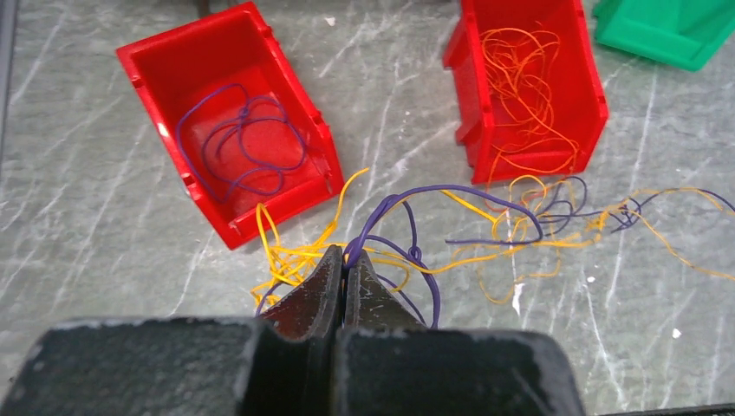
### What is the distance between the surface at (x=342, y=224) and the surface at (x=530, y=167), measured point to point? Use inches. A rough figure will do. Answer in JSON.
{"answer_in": 8}

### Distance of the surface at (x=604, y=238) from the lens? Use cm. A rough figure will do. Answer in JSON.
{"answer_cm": 40}

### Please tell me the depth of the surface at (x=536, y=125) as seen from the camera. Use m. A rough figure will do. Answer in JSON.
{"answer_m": 0.40}

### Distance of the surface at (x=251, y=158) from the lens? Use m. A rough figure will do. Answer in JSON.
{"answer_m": 0.38}

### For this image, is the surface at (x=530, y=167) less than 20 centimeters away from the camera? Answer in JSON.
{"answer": false}

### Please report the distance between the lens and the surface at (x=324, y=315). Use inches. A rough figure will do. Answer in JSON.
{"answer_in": 3}

